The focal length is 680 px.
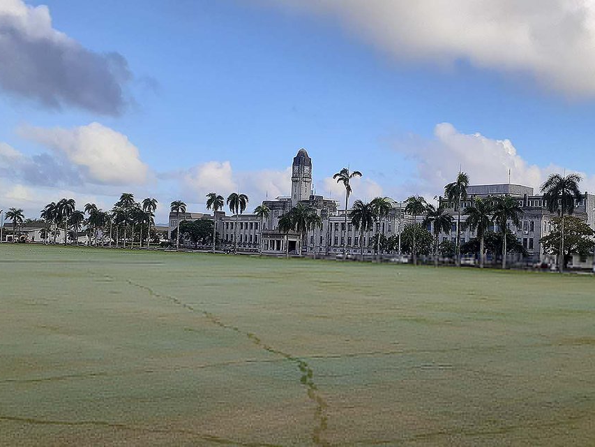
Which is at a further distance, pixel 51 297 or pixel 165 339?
pixel 51 297

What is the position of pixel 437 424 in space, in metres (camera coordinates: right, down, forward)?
(1.55, 2.23, 7.46)

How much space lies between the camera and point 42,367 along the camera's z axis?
10.4m

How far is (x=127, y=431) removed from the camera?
7095 millimetres

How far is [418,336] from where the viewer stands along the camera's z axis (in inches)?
577

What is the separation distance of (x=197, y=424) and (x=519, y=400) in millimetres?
4168

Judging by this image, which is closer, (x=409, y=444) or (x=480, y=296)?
(x=409, y=444)

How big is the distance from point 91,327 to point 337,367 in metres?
6.49

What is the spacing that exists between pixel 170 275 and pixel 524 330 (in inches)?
1007

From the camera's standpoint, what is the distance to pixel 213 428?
7252 mm

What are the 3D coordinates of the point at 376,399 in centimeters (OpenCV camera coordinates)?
(101, 225, 865)

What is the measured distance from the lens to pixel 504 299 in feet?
86.9

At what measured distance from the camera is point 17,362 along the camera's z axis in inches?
425

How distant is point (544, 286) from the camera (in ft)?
126

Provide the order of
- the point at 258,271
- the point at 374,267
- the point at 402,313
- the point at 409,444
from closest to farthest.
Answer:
1. the point at 409,444
2. the point at 402,313
3. the point at 258,271
4. the point at 374,267

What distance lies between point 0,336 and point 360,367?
707 centimetres

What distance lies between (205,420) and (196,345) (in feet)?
17.8

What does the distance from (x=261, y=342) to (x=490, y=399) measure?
5654 millimetres

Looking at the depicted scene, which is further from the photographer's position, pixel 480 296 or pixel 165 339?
pixel 480 296

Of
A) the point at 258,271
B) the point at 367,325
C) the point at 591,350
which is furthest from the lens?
the point at 258,271

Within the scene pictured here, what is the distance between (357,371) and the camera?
10.5 meters

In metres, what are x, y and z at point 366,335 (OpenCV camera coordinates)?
(1.49, 2.42, 14.67)

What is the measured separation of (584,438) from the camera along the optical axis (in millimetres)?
7051
